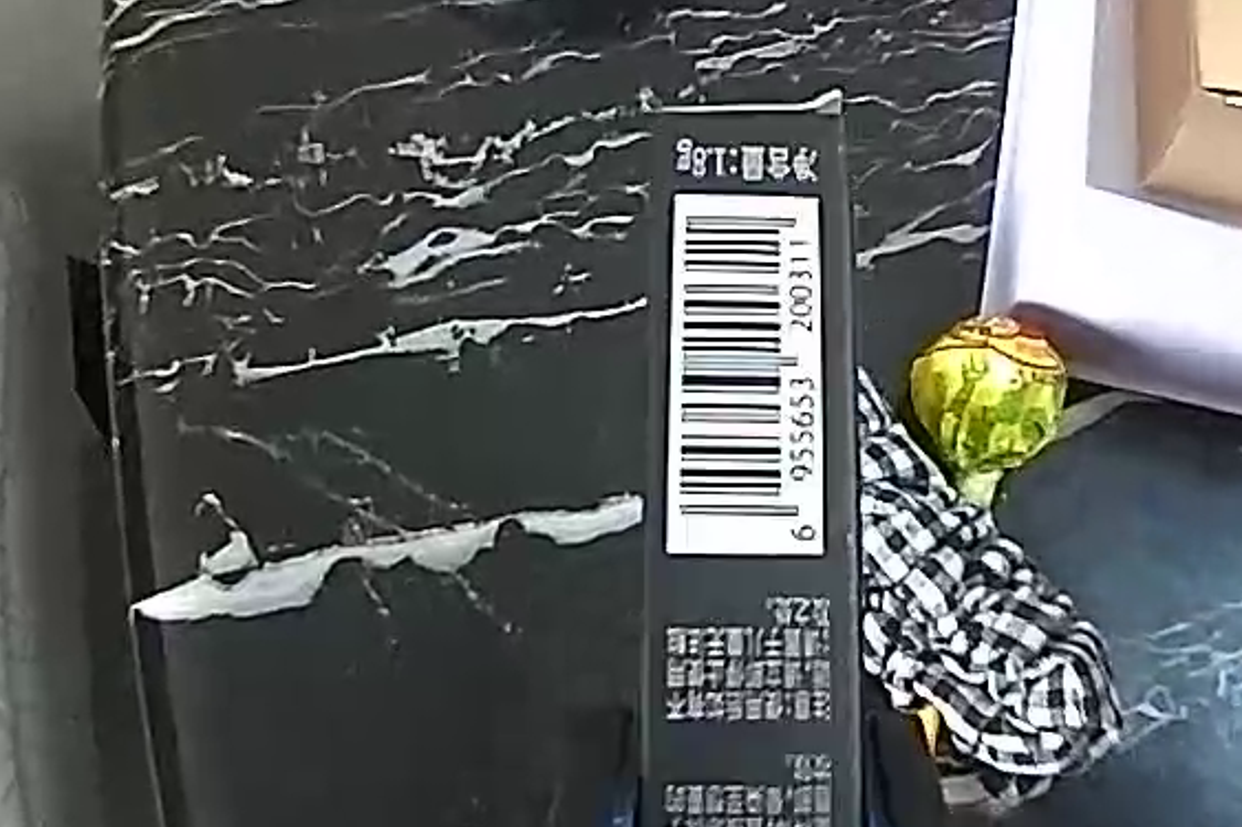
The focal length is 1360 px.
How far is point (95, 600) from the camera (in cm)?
57.3
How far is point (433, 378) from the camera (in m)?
0.246
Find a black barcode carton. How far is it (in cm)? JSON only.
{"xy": [753, 581], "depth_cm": 10.8}
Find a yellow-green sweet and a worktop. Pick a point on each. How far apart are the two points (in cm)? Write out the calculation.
Yellow-green sweet: at (984, 395), depth ≈ 22.6 cm
Worktop: at (519, 7), depth ≈ 28.1 cm
Gap in the image plane ≈ 12.2 cm
Depth gap = 28.1 − 22.6 = 5.5 cm
Distance = √(gap in the image plane² + depth gap²) = √(12.2² + 5.5²) = 13.4 cm
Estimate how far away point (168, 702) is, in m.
0.221
